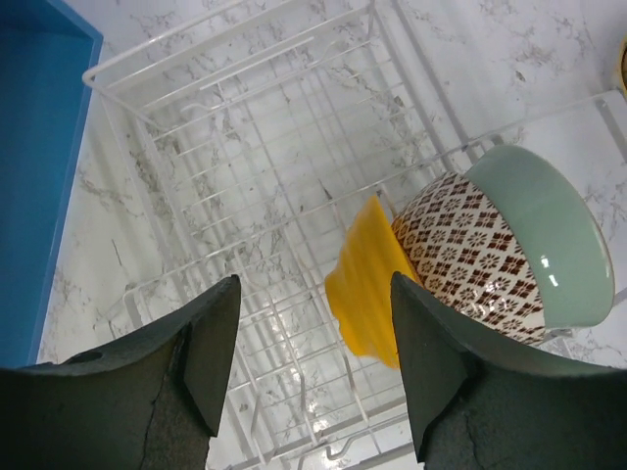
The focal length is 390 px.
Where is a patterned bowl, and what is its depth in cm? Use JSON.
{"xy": [460, 245], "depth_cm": 19.2}
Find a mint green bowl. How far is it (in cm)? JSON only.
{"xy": [552, 222], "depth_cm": 18.6}
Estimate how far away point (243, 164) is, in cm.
42.4
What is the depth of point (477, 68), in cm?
40.6
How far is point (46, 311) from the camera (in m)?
0.437
